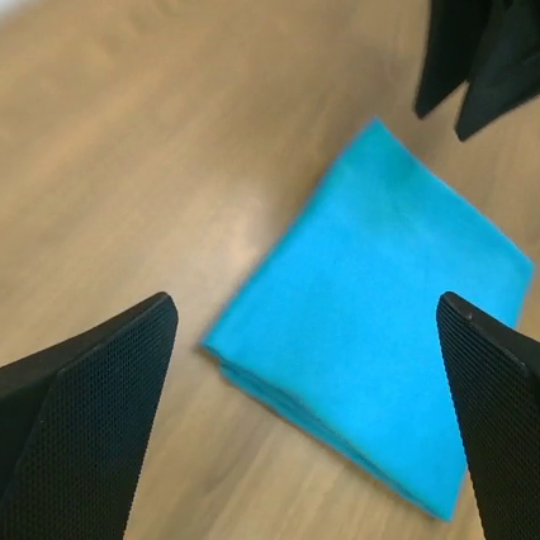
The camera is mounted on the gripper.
The Euclidean distance from the gripper fingertips to the teal cloth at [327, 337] is 19 centimetres.
